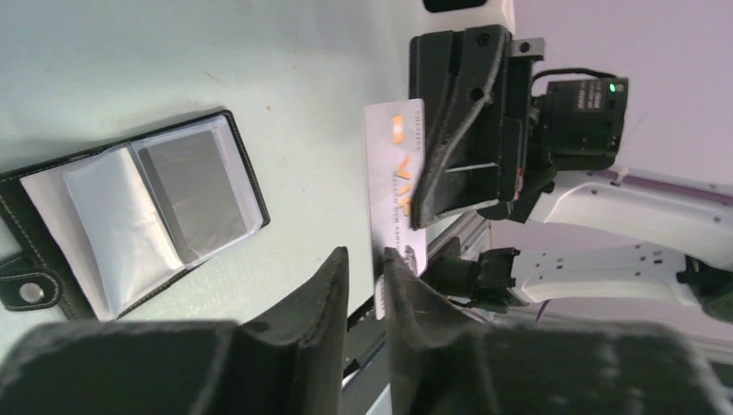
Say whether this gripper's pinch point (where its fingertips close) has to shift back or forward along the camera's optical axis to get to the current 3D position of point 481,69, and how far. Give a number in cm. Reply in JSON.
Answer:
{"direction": "forward", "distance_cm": 5.1}

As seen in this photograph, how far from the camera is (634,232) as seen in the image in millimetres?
333

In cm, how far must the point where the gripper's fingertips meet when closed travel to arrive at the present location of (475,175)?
10.7

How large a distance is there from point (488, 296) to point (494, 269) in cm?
4.2

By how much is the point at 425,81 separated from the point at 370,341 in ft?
1.176

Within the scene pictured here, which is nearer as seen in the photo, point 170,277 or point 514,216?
point 170,277

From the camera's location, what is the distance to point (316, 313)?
81mm

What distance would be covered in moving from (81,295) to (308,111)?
250 millimetres

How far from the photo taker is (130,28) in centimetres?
24.5

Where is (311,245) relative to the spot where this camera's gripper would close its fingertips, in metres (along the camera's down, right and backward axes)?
(0.020, -0.058, -0.242)

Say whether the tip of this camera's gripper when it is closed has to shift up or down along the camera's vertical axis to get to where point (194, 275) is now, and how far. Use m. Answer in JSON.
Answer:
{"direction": "down", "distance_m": 0.033}

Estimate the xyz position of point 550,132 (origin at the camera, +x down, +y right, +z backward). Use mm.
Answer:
(-57, 135, -274)

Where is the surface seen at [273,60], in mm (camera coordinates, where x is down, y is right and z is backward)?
(-139, -89, -346)

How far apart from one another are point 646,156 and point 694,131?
0.242 ft

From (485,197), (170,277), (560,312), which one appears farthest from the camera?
(560,312)

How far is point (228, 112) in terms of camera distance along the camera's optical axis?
30.3 centimetres

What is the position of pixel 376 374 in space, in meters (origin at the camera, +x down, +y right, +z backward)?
(0.217, 0.011, -0.484)

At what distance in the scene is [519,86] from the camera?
0.225 meters

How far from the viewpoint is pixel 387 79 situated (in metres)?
0.510

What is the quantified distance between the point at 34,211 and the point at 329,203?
255mm

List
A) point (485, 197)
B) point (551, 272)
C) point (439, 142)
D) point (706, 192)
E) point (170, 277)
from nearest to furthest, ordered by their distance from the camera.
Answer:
point (439, 142), point (485, 197), point (170, 277), point (706, 192), point (551, 272)

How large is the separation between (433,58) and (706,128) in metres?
0.652

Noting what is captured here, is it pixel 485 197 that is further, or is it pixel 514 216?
pixel 514 216

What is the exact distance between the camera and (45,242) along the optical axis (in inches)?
7.92

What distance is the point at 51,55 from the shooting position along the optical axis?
21.2 cm

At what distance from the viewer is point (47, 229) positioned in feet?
0.662

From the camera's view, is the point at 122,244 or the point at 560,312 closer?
the point at 122,244
